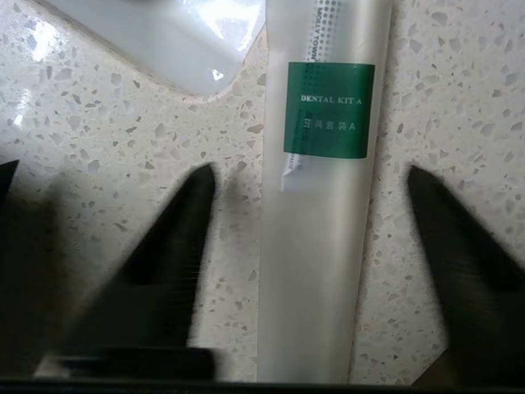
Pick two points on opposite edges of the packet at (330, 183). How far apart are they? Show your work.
Actual span ≈ 3.6 cm
Opposite edges: (262, 182), (371, 185)
Apparent span = √((371 − 262)² + (185 − 182)²) = 109 px
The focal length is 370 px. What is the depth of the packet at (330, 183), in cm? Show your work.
Distance from the camera = focal length × actual span / apparent span = 370 × 3.6 / 109 = 12.2 cm
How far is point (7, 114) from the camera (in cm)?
13.2
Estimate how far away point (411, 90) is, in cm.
12.1
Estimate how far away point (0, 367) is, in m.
0.163
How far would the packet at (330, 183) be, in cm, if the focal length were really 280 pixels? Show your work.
Distance from the camera = focal length × actual span / apparent span = 280 × 3.6 / 109 = 9.2 cm
